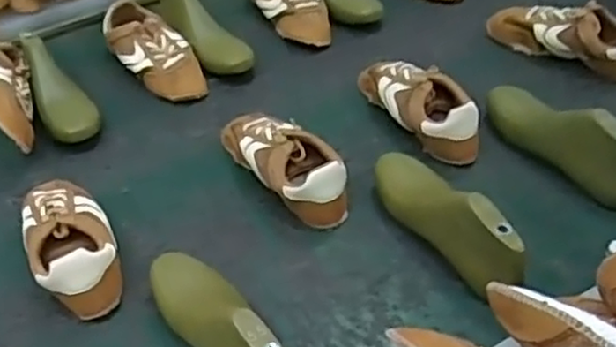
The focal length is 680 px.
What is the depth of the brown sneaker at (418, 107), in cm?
87.3
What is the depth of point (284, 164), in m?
0.78
